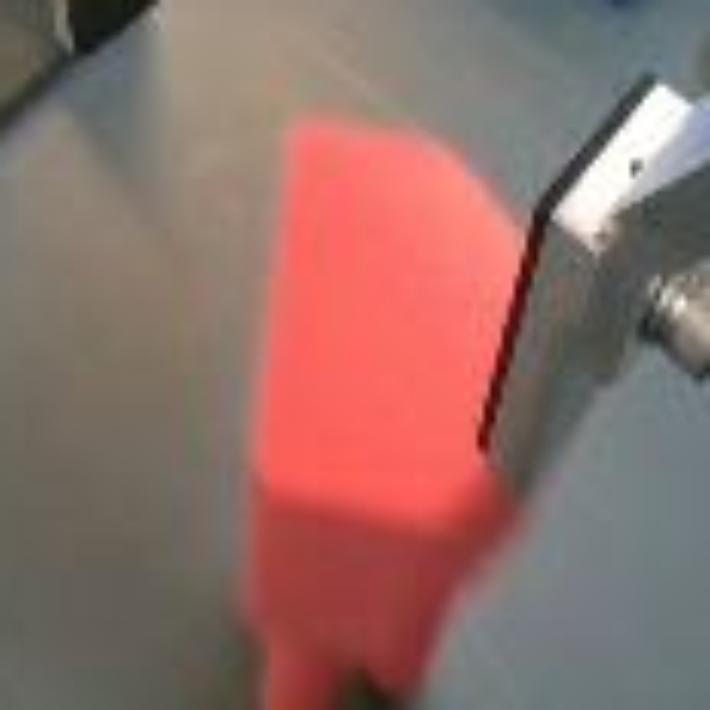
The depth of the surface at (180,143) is 29cm.
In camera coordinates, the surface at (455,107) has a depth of 31cm.
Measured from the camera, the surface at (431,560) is 15cm away.
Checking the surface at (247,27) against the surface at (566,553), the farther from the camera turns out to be the surface at (247,27).
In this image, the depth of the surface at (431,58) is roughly 32cm.
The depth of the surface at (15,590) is 22cm.
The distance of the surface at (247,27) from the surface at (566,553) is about 16cm.
